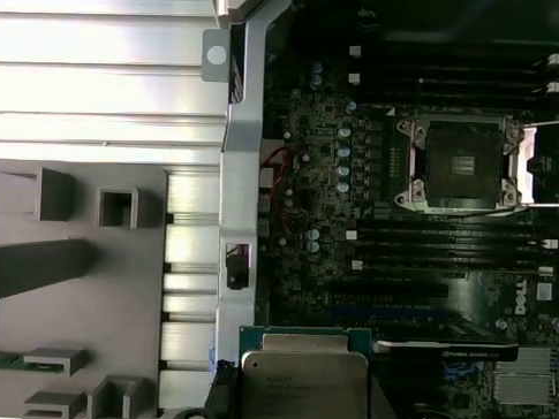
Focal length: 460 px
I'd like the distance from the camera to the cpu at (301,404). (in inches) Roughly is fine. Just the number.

6

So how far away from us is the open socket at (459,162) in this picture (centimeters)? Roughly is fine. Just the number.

35

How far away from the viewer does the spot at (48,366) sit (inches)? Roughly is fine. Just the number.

13

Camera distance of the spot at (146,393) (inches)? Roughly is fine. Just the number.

14

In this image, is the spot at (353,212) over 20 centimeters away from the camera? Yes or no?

yes

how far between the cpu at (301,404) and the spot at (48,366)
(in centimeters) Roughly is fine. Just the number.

26

